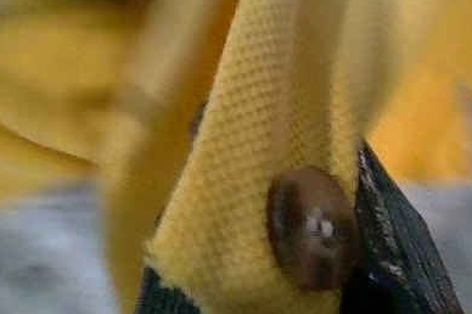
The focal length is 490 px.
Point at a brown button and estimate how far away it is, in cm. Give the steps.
Location: (312, 220)
Edges: (301, 169), (323, 289)
Span in the image = sqrt((323 - 301)^2 + (289 - 169)^2) = 122 px
Physical span: about 1.5 cm
Distance from the camera = focal length * physical span / span in the image = 490 * 1.5 / 122 = 6.0 cm
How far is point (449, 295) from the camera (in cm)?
7.5
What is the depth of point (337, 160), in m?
0.066
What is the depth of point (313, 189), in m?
0.062
